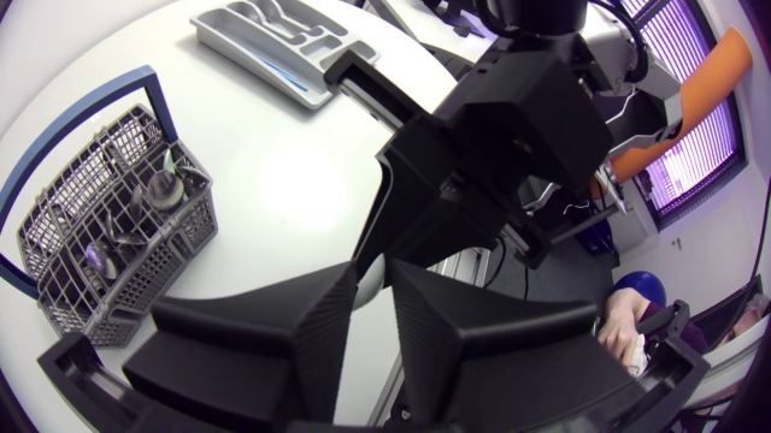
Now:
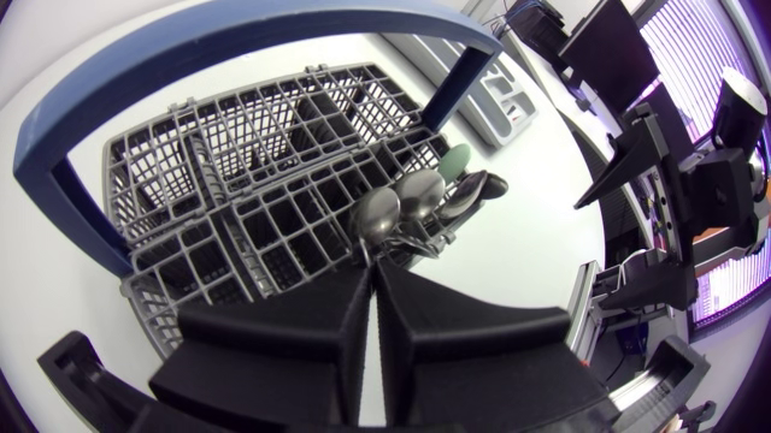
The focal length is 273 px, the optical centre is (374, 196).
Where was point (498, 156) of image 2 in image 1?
[317, 118]
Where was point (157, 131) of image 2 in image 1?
[35, 215]
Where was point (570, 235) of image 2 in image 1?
hidden
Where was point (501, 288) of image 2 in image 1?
[331, 241]
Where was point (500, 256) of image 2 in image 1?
[325, 211]
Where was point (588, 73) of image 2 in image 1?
[461, 0]
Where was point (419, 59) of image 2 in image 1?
[232, 54]
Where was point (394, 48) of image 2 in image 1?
[214, 51]
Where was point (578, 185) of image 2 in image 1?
hidden
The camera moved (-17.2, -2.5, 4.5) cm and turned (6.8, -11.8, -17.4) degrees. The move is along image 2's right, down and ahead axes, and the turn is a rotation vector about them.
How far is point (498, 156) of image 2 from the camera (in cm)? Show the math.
Match in image 1: (317, 118)
Lens distortion: too large to triangulate
Estimated depth ≈ 43.4 cm
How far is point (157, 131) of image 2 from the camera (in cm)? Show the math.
Match in image 1: (35, 215)
Lens distortion: too large to triangulate
Estimated depth ≈ 11.9 cm
